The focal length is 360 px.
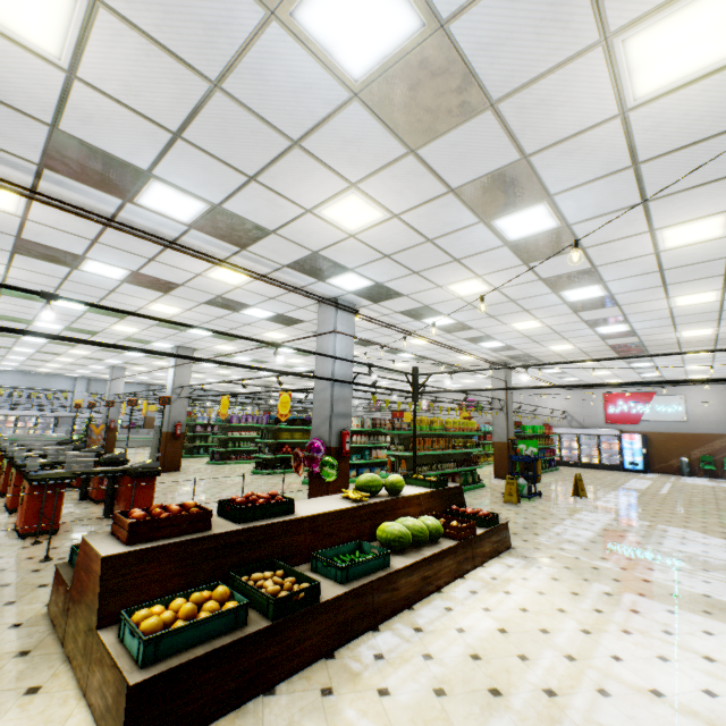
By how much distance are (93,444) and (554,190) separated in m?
23.2

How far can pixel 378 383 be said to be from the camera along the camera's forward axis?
2586 centimetres

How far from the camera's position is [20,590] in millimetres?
4281

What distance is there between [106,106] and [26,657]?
503 centimetres

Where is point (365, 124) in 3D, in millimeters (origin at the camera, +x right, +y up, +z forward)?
(28, 2381, 3619)

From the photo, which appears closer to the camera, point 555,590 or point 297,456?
point 555,590

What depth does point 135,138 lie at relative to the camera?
3908 millimetres

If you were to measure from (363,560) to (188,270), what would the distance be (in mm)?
6314

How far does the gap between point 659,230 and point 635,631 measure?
205 inches

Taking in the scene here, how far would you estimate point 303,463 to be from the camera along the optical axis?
800cm

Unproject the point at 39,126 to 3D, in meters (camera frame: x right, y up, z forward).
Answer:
(-3.38, 2.46, 3.78)

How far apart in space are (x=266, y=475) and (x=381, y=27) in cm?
1389

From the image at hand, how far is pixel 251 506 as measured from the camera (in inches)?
159

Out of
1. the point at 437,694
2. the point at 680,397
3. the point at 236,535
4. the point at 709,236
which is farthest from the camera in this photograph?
the point at 680,397

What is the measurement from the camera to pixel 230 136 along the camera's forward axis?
12.6 ft

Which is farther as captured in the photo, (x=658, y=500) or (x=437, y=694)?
(x=658, y=500)

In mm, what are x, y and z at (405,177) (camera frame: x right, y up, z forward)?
(512, 2233, 4371)

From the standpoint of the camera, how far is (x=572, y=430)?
21953 mm

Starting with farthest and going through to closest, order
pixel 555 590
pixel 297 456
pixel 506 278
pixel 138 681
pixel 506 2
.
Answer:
1. pixel 297 456
2. pixel 506 278
3. pixel 555 590
4. pixel 506 2
5. pixel 138 681

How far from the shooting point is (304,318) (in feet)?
33.9

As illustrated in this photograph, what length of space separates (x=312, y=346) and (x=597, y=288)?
9.50 m

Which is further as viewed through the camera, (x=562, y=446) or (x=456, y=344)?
(x=562, y=446)

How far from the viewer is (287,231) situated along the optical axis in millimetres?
5707
